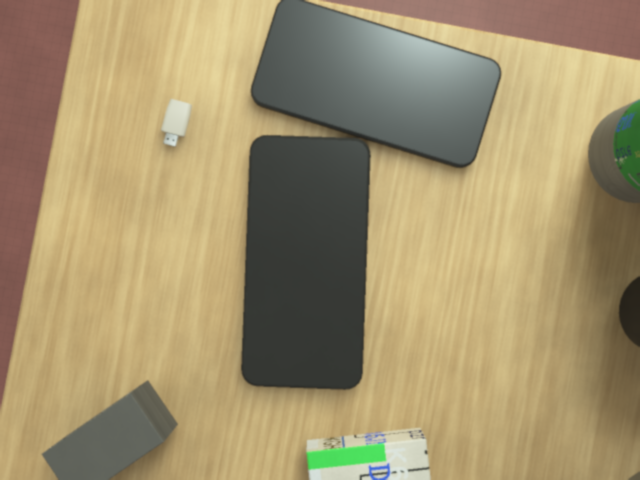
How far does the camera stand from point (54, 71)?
4.350ft

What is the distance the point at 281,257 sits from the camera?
1.482 ft

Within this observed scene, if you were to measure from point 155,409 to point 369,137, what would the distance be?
0.204m

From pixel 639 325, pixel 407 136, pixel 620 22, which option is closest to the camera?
pixel 639 325

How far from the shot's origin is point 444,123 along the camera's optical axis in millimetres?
453

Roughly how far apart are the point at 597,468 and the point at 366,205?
21.3 cm

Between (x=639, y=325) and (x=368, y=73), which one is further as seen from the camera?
(x=368, y=73)

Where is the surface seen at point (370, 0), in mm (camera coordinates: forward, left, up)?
(1327, -89, 422)

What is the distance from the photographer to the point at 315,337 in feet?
1.480

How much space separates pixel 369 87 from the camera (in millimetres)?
453

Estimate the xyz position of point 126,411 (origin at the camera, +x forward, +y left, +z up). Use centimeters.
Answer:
(41.6, 10.7, -9.5)

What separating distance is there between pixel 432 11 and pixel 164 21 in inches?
37.48

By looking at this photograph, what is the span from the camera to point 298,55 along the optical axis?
1.487 ft

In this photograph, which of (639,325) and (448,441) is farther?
(448,441)

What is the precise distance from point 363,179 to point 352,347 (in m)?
0.101

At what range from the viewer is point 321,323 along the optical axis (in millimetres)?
451

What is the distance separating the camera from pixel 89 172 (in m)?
0.461
